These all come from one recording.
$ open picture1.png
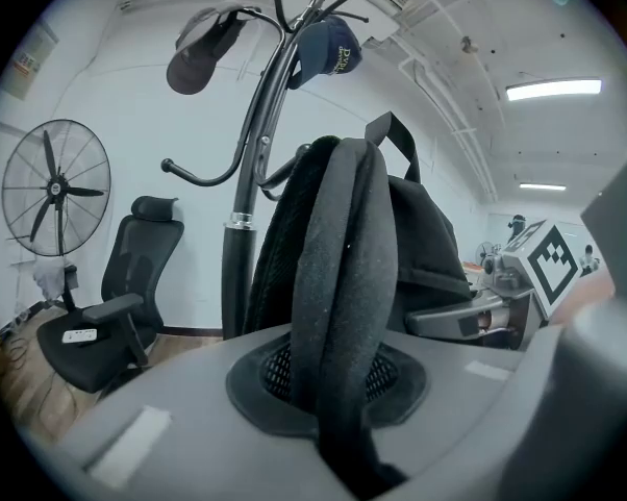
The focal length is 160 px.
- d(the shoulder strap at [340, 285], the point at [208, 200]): 44.3 in.
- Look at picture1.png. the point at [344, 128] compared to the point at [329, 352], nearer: The point at [329, 352].
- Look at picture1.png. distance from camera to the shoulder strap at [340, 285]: 2.8 in.
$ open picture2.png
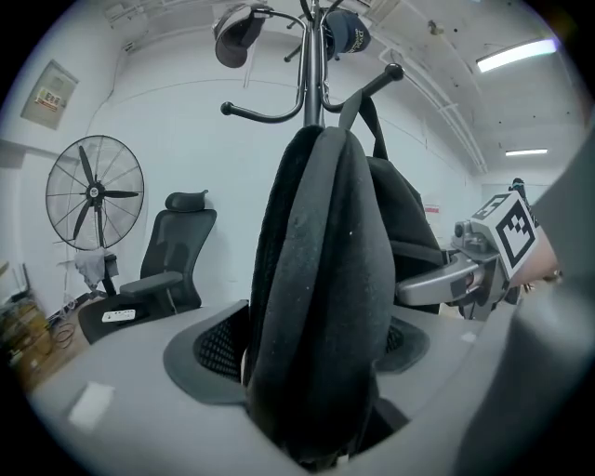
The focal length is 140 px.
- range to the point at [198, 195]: 30.7 in.
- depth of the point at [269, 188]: 40.0 in.
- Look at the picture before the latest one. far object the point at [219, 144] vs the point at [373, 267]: The point at [219, 144].
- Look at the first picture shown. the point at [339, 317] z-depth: 2.7 in.
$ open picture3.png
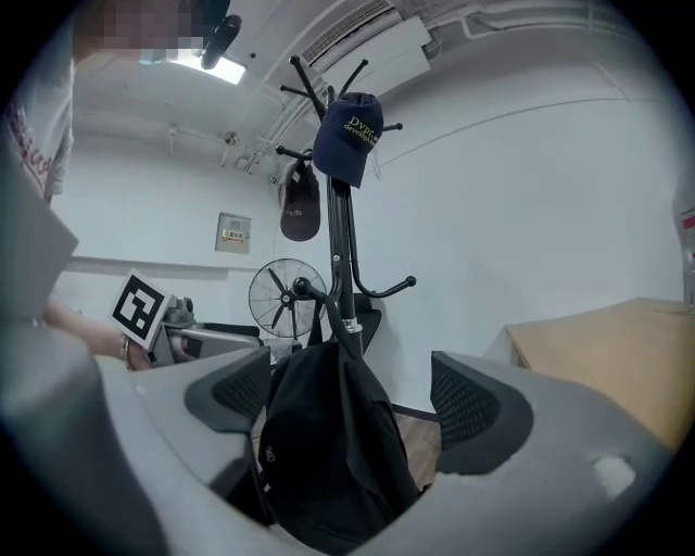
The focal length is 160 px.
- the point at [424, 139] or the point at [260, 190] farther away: The point at [260, 190].
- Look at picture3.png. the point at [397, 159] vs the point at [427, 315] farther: The point at [397, 159].
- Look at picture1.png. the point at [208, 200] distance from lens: 35.1 in.
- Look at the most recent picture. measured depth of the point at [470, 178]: 32.5 in.
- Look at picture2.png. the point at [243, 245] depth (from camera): 40.4 in.
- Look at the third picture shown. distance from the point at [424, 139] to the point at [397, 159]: 10.5 in.
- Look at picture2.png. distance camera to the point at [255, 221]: 40.4 in.
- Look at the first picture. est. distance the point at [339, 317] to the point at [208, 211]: 44.3 in.
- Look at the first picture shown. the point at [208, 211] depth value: 35.8 in.
